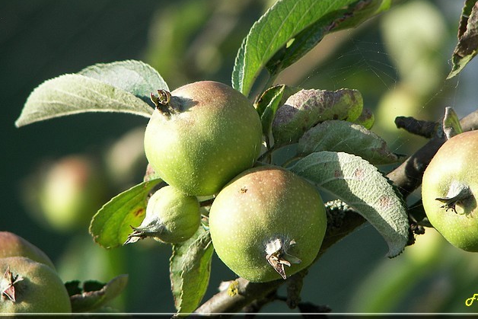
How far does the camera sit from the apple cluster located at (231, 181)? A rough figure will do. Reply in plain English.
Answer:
From where the picture was taken, the apple cluster located at (231, 181) is about 383 millimeters away.
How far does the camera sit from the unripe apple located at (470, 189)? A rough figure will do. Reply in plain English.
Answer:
From where the picture was taken, the unripe apple located at (470, 189) is about 359 millimeters away.
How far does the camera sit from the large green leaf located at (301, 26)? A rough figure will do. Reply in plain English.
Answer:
From where the picture was taken, the large green leaf located at (301, 26) is about 426 millimeters away.
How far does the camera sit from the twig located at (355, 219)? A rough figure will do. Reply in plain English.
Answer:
From where the picture was taken, the twig located at (355, 219) is about 412 millimeters away.
